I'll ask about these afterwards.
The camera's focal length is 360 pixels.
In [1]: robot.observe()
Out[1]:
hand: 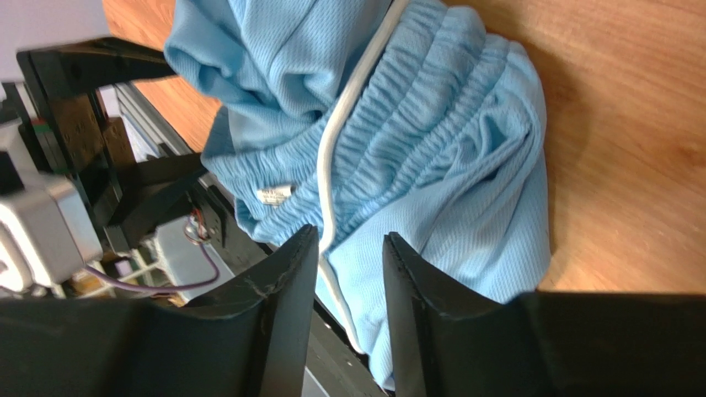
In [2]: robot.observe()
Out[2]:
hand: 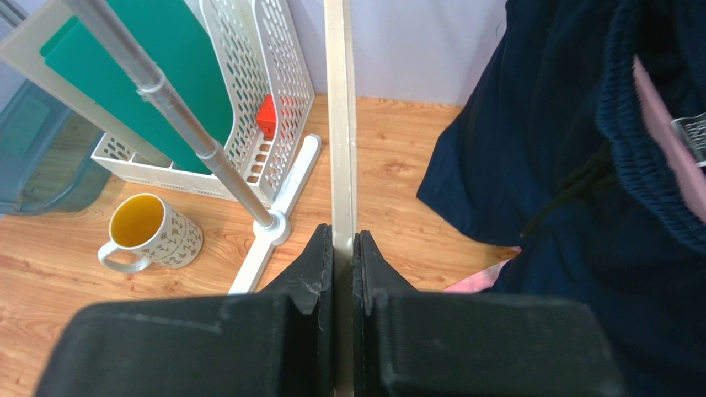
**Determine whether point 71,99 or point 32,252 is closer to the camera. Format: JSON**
{"value": "point 71,99"}

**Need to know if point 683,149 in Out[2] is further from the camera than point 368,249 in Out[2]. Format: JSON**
{"value": true}

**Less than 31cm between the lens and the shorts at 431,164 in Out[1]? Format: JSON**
{"value": true}

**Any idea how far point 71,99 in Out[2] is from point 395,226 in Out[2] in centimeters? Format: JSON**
{"value_cm": 50.5}

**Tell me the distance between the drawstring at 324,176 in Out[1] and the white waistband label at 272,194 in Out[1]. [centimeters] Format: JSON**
{"value_cm": 5.6}

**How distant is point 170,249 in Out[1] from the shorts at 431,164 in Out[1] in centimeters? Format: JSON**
{"value_cm": 81.5}

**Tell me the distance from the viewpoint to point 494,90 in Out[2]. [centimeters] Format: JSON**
{"value_cm": 44.7}

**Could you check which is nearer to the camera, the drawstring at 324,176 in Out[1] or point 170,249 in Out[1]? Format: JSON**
{"value": "drawstring at 324,176 in Out[1]"}

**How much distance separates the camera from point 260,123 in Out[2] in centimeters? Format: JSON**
{"value_cm": 64.5}

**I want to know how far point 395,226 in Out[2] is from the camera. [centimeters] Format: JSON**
{"value_cm": 58.7}

